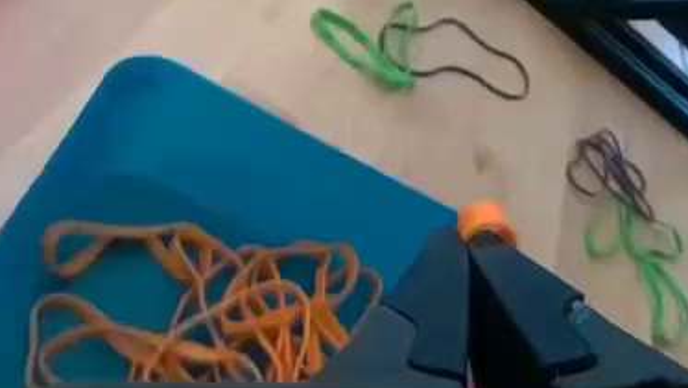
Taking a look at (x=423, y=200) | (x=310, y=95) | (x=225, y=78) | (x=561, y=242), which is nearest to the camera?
(x=423, y=200)

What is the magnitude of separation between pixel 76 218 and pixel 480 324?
0.666ft

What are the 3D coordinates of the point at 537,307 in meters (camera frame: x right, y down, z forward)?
(0.024, 0.014, 0.072)

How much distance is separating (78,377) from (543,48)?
43.4 cm

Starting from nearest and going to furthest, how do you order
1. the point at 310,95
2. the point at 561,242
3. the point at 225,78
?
the point at 225,78 → the point at 310,95 → the point at 561,242

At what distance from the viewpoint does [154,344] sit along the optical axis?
0.748 ft

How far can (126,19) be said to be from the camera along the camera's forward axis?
0.307m

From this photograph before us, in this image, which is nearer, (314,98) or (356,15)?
(314,98)

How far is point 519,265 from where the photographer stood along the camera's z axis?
3.39 inches

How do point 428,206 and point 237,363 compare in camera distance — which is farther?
point 428,206

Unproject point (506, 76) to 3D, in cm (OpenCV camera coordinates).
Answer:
(12.7, -9.2, 45.5)

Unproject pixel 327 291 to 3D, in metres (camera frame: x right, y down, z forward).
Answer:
(-0.007, 0.045, 0.283)

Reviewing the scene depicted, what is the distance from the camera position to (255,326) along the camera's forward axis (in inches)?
9.52

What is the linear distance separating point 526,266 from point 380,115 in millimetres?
288

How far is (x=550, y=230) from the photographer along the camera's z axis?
398 millimetres

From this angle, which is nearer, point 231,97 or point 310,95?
point 231,97

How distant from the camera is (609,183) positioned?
1.506ft

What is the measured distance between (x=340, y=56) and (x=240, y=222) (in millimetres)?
140

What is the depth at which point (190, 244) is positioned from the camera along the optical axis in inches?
10.43

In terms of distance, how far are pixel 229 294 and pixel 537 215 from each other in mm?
234

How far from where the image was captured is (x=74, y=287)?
23.7 cm

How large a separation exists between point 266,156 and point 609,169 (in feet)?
1.077

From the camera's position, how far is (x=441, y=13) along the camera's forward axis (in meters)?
0.450
